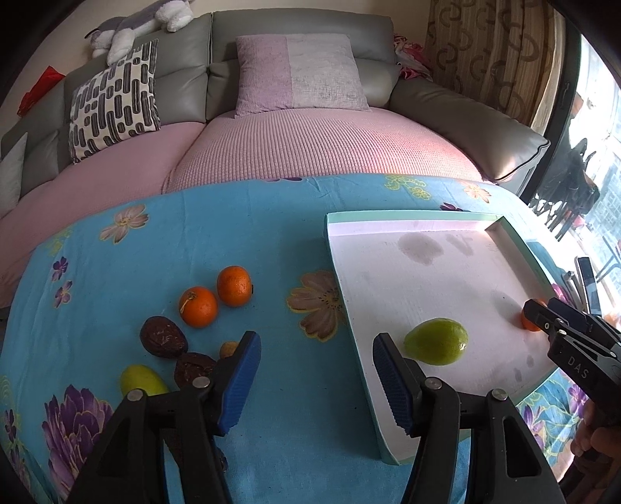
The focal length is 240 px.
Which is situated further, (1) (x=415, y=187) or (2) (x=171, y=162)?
(2) (x=171, y=162)

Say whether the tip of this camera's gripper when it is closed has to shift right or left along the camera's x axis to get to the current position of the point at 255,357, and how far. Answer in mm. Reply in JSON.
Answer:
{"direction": "left", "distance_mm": 27}

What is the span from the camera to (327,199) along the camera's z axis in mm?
302

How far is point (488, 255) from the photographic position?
0.860 ft

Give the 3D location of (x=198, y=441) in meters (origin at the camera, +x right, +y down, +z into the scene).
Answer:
(-0.030, 0.044, 0.045)

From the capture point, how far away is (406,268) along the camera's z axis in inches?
9.37

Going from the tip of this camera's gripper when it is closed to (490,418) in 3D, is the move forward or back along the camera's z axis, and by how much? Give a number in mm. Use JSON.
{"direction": "back", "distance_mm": 80}

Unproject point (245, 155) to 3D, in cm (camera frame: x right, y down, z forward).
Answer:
(-12.6, -21.7, 38.5)

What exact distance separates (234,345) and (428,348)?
0.14 metres

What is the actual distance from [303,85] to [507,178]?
0.61m

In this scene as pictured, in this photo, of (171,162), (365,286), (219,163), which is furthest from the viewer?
(171,162)

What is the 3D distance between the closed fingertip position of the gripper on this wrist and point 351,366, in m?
0.07

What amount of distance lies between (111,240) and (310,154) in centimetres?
35.7

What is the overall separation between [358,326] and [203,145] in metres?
0.49

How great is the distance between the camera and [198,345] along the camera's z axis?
7.01 inches

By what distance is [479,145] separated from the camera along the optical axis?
467 millimetres

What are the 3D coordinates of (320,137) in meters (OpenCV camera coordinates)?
(0.011, -0.276, 0.427)

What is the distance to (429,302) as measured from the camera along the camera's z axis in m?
0.21

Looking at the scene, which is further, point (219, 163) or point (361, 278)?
point (219, 163)

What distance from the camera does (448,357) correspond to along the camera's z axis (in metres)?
0.15

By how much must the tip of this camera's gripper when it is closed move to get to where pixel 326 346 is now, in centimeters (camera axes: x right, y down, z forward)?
(1.0, 2.5, 5.7)

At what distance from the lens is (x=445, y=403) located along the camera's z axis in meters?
0.06

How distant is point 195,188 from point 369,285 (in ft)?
0.93

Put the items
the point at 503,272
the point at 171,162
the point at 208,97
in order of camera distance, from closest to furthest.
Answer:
the point at 503,272 < the point at 171,162 < the point at 208,97

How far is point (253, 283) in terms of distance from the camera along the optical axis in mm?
220

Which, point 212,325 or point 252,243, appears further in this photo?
point 252,243

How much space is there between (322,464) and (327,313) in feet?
0.42
